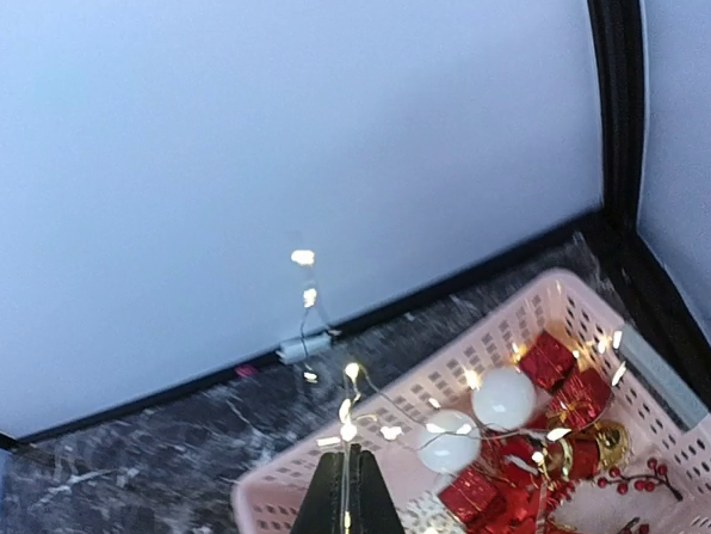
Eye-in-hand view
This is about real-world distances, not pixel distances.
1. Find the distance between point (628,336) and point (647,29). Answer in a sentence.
The actual distance between point (628,336) and point (647,29) is close to 8.5 inches.
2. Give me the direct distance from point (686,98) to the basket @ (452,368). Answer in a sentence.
The real-world distance between point (686,98) and the basket @ (452,368) is approximately 10.3 inches.
